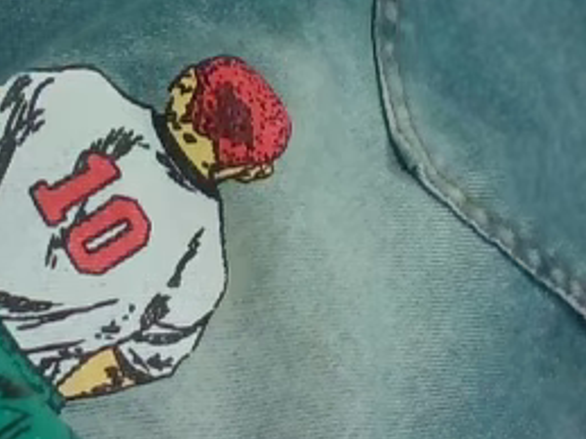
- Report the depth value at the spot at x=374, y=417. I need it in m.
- ~0.271 m.
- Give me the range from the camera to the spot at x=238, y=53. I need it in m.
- ~0.282 m.
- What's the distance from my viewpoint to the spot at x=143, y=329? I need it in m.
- ~0.240 m.
